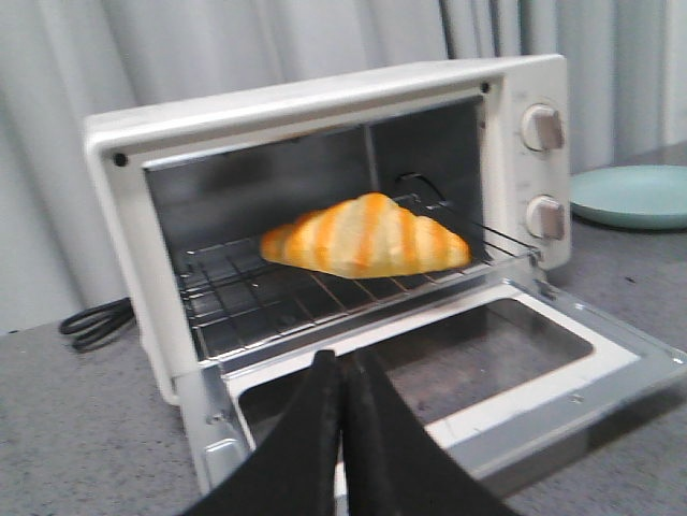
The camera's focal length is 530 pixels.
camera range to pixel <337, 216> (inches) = 14.8
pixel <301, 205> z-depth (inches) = 22.6
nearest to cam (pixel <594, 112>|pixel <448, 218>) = pixel <448, 218>
